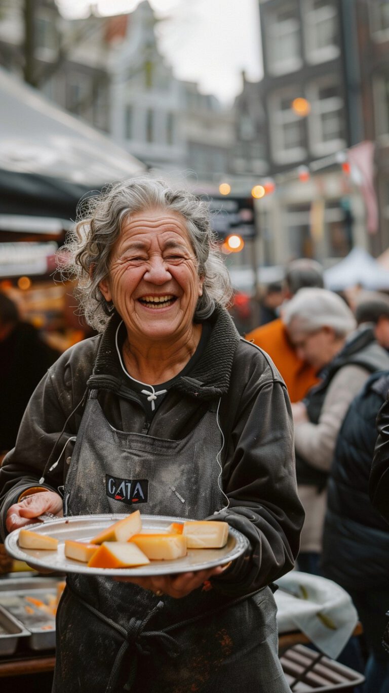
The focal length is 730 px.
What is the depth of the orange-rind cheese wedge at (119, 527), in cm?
157.1
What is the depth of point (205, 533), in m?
1.51
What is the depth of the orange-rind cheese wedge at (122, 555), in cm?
146.2
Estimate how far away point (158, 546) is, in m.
1.51
